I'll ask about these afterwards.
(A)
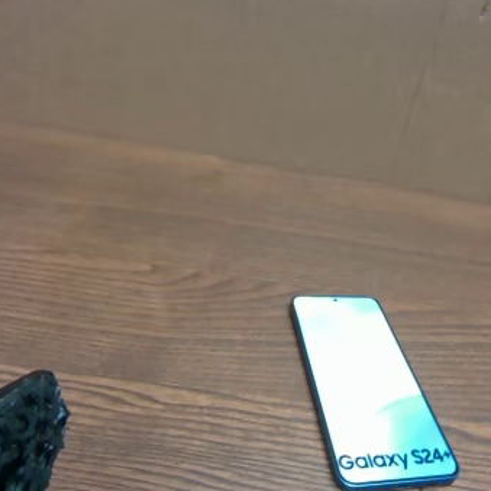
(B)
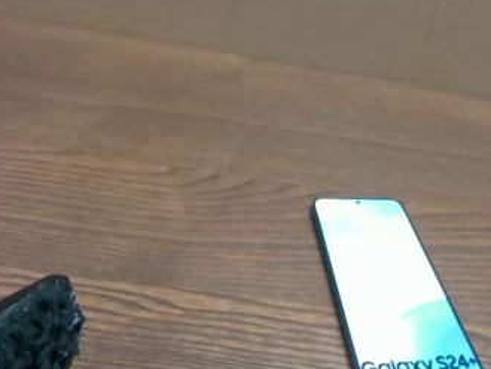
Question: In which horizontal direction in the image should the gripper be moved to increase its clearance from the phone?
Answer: Left

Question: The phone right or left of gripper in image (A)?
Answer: Right

